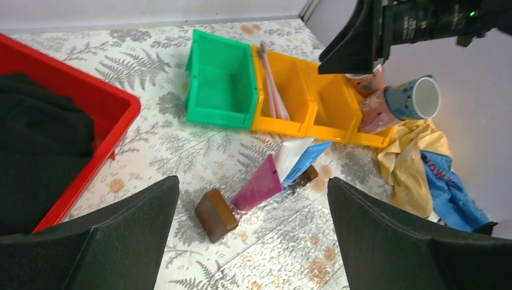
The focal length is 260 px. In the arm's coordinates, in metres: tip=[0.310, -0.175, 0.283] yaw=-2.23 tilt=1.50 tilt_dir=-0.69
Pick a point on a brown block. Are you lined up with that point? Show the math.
Brown block: at (214, 212)
Where the gripper would land if lowered vertically: (179, 267)
Error right in the picture ~ 0.024 m
Error up in the picture ~ 0.057 m
Picture right, in the arm's axes = (cos(yaw), sin(yaw)) = (cos(-2.23), sin(-2.23)) = (-0.612, -0.790)
Picture up, in the arm's axes = (-sin(yaw), cos(yaw)) = (0.790, -0.612)
Move = error right * picture right + error up * picture up = 0.024 * (-0.612, -0.790) + 0.057 * (0.790, -0.612) = (0.030, -0.054) m
Goal = tip + move = (0.310, -0.175) + (0.030, -0.054) = (0.340, -0.229) m
Length of the move = sqrt(0.030**2 + (-0.054)**2) = 0.062 m
Lined up (within 0.02 m)? 0.062 >= 0.02, so no
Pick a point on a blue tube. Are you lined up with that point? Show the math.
Blue tube: at (315, 149)
Where the gripper would land if lowered vertically: (179, 267)
Error right in the picture ~ 0.134 m
Error up in the picture ~ 0.132 m
Picture right, in the arm's axes = (cos(yaw), sin(yaw)) = (cos(-2.23), sin(-2.23)) = (-0.612, -0.790)
Picture up, in the arm's axes = (-sin(yaw), cos(yaw)) = (0.790, -0.612)
Move = error right * picture right + error up * picture up = 0.134 * (-0.612, -0.790) + 0.132 * (0.790, -0.612) = (0.022, -0.187) m
Goal = tip + move = (0.310, -0.175) + (0.022, -0.187) = (0.332, -0.362) m
Length of the move = sqrt(0.022**2 + (-0.187)**2) = 0.188 m
Lined up (within 0.02 m)? 0.188 >= 0.02, so no
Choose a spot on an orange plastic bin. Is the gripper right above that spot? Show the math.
Orange plastic bin: at (112, 106)
Where the gripper would land if lowered vertically: (179, 267)
Error right in the picture ~ -0.140 m
Error up in the picture ~ 0.194 m
Picture right, in the arm's axes = (cos(yaw), sin(yaw)) = (cos(-2.23), sin(-2.23)) = (-0.612, -0.790)
Picture up, in the arm's axes = (-sin(yaw), cos(yaw)) = (0.790, -0.612)
Move = error right * picture right + error up * picture up = -0.140 * (-0.612, -0.790) + 0.194 * (0.790, -0.612) = (0.239, -0.008) m
Goal = tip + move = (0.310, -0.175) + (0.239, -0.008) = (0.549, -0.183) m
Length of the move = sqrt(0.239**2 + (-0.008)**2) = 0.239 m
Lined up (within 0.02 m)? 0.239 >= 0.02, so no
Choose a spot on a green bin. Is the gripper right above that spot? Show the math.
Green bin: at (223, 95)
Where the gripper would land if lowered vertically: (179, 267)
Error right in the picture ~ 0.029 m
Error up in the picture ~ 0.333 m
Picture right, in the arm's axes = (cos(yaw), sin(yaw)) = (cos(-2.23), sin(-2.23)) = (-0.612, -0.790)
Picture up, in the arm's axes = (-sin(yaw), cos(yaw)) = (0.790, -0.612)
Move = error right * picture right + error up * picture up = 0.029 * (-0.612, -0.790) + 0.333 * (0.790, -0.612) = (0.245, -0.227) m
Goal = tip + move = (0.310, -0.175) + (0.245, -0.227) = (0.555, -0.402) m
Length of the move = sqrt(0.245**2 + (-0.227)**2) = 0.334 m
Lined up (within 0.02 m)? 0.334 >= 0.02, so no
